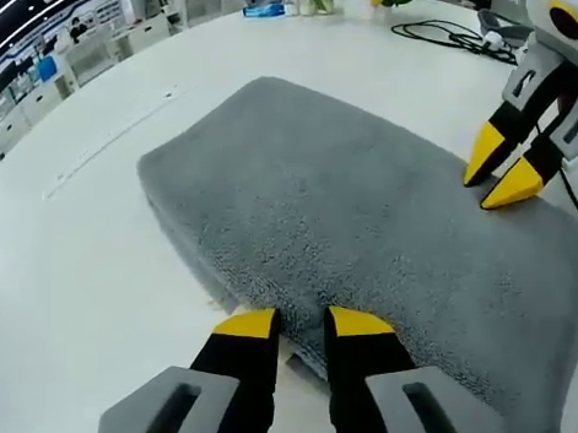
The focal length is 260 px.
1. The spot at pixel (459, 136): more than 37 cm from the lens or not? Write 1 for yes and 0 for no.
0
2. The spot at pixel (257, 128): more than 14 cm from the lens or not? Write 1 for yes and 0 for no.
1
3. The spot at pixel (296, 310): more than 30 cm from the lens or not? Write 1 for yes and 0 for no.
0
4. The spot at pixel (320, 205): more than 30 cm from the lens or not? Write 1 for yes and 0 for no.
0
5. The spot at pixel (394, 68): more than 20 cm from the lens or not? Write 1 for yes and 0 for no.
1
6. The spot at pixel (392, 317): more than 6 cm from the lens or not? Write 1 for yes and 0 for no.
1
